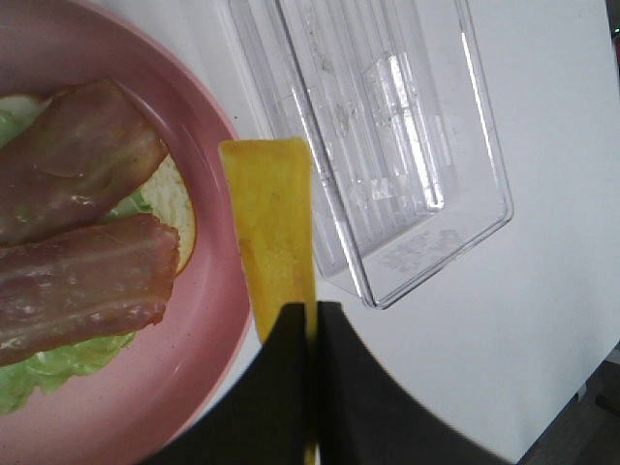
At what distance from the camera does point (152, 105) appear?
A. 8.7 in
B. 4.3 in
A
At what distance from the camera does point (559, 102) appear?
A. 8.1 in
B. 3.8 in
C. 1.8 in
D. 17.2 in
D
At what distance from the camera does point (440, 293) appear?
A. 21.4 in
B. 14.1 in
B
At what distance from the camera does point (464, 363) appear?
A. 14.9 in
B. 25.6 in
A
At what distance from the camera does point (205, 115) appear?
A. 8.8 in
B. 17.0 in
A
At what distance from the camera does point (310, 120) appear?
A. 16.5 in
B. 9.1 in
B
